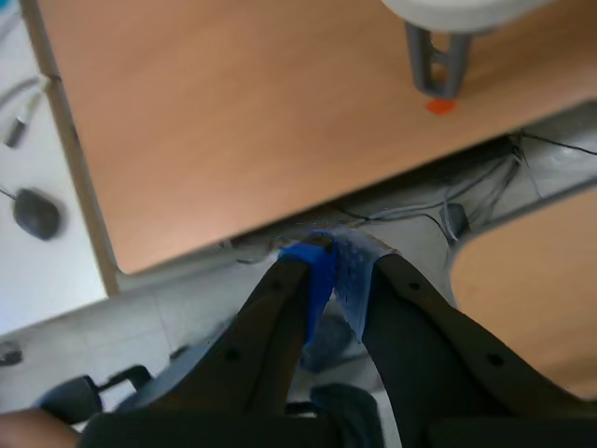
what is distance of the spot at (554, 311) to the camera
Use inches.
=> 13.8 in
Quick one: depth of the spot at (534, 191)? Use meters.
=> 0.924 m
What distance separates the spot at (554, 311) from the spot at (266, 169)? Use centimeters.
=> 34.5 cm
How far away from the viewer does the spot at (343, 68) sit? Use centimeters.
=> 41.8 cm
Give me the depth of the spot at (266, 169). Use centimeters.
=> 45.9 cm
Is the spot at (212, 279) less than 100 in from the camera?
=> yes
